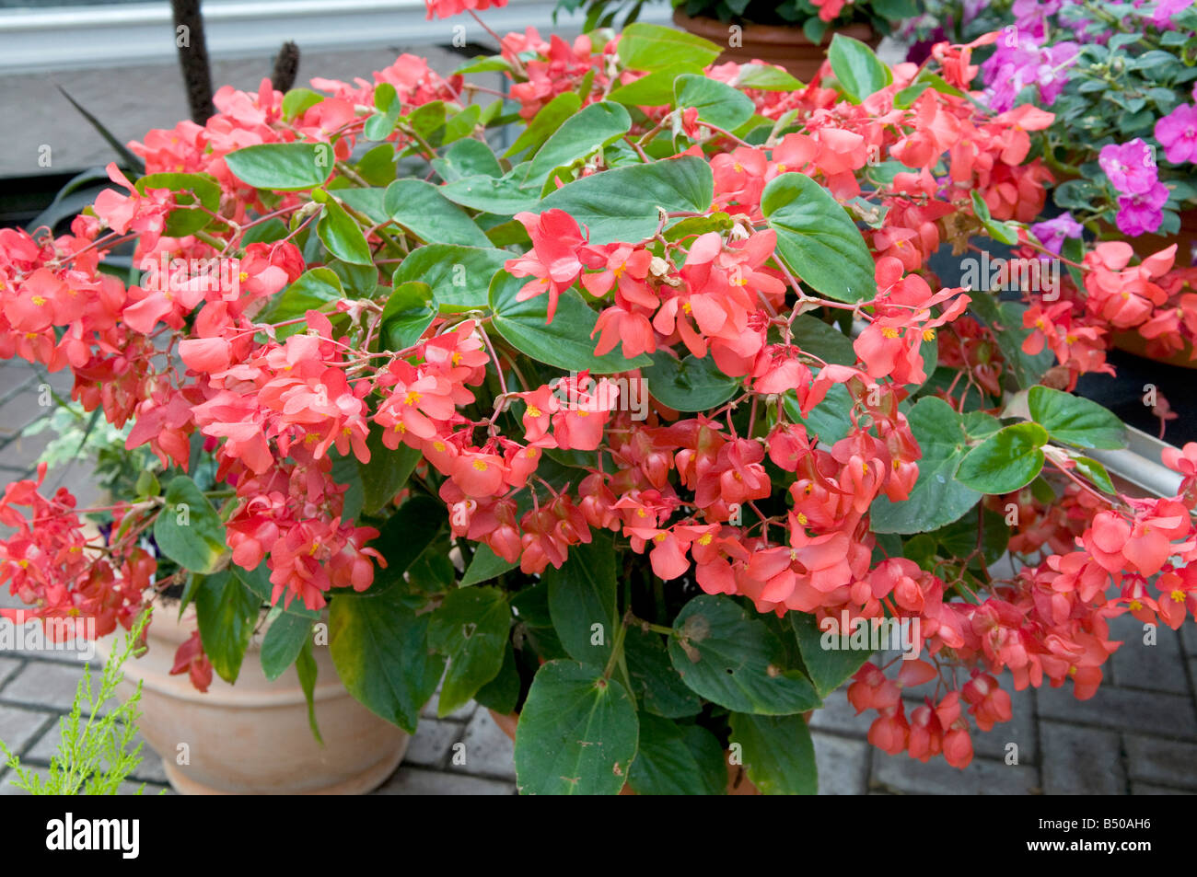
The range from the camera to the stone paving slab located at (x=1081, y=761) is 195 centimeters.
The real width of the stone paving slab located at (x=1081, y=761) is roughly 11 centimeters.
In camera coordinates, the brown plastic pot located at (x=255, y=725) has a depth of 168 centimeters.
